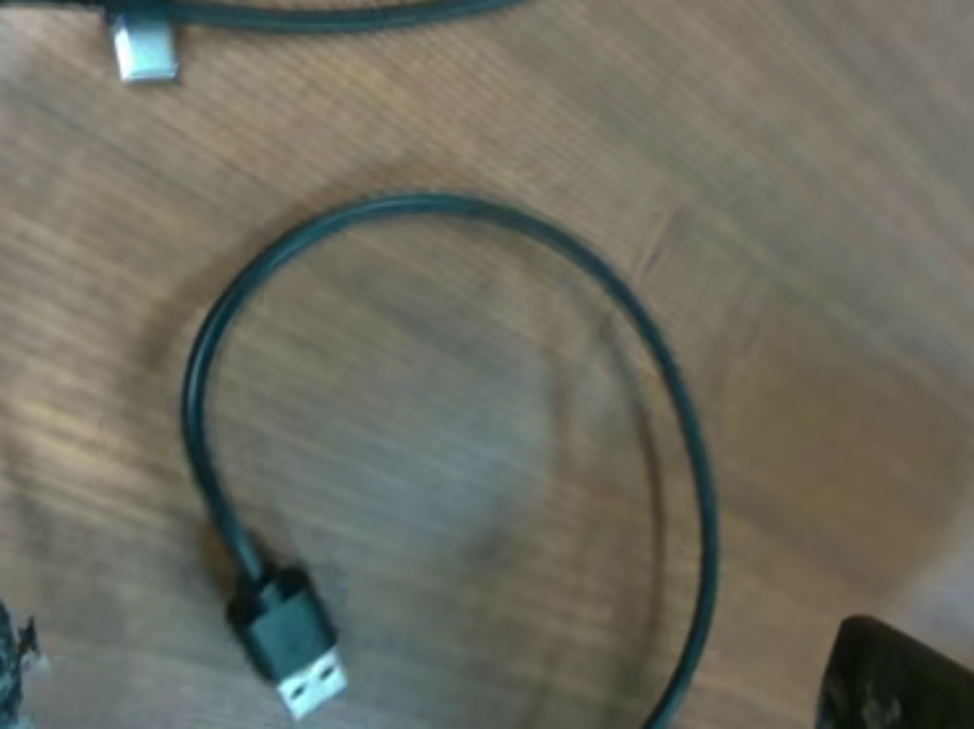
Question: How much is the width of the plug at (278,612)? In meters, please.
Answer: Somewhere near 0.015 m.

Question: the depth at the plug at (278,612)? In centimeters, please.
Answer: Maybe 14.1 cm.

